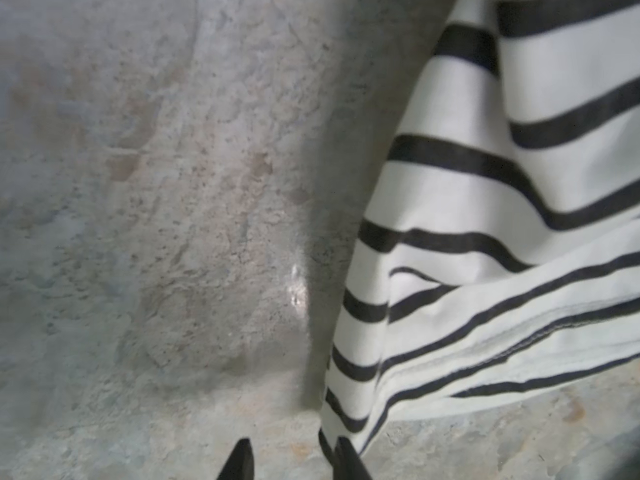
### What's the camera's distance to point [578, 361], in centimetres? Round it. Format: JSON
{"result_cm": 15}

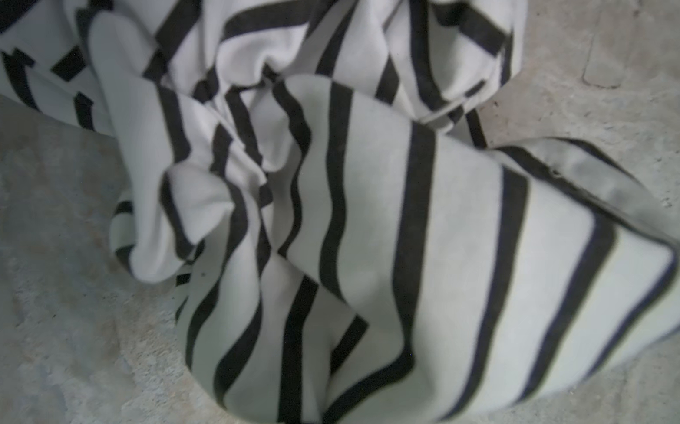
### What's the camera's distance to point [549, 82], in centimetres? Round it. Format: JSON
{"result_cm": 14}

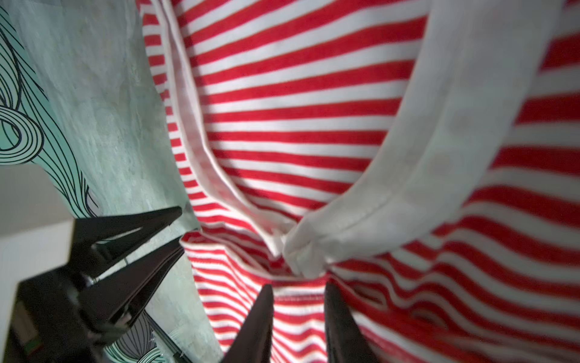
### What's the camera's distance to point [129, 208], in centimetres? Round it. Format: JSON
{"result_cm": 30}

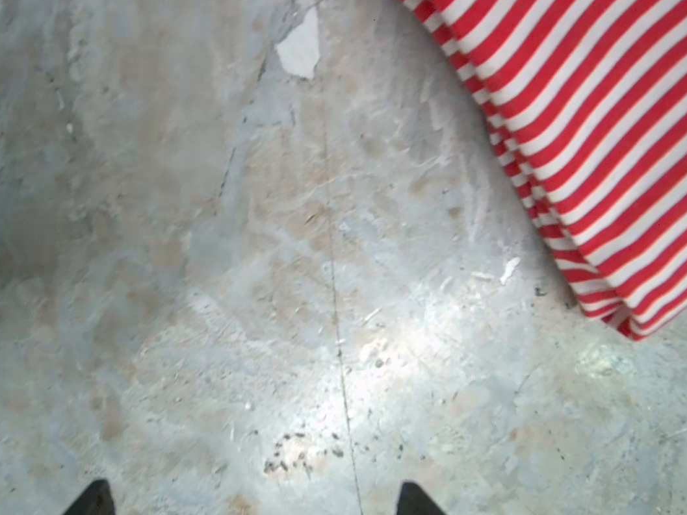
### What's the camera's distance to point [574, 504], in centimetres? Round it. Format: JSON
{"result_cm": 22}

